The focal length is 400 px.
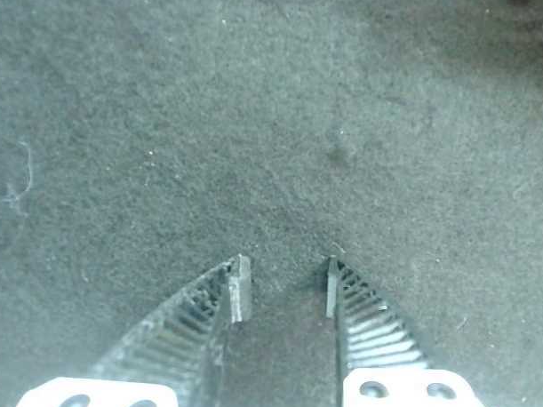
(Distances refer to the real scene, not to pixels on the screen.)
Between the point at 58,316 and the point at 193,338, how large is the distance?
0.079 metres

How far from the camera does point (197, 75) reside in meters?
0.144

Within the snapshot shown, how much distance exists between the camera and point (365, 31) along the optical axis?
144 millimetres

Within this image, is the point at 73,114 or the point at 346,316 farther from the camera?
the point at 73,114

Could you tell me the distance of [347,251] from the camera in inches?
5.86

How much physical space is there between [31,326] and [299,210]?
10.9 centimetres

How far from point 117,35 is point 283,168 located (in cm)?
7.5

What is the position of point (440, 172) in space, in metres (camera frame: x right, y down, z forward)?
(0.061, -0.011, 0.147)

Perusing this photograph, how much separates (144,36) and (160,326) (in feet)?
0.329

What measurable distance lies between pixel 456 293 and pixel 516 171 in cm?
4.9

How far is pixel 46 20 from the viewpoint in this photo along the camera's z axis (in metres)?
0.142

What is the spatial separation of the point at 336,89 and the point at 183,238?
7.8 cm

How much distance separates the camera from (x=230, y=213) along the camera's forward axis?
147 millimetres

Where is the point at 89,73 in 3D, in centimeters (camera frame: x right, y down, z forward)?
(-6.5, -4.6, 14.4)

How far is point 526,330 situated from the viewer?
0.495 feet

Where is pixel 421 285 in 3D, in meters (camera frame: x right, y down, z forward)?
(0.055, 0.030, 0.150)

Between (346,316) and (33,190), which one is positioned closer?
(346,316)

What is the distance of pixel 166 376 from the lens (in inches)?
3.47

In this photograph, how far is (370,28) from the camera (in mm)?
144

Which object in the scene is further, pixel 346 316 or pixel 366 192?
pixel 366 192

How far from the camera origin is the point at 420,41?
0.473 feet
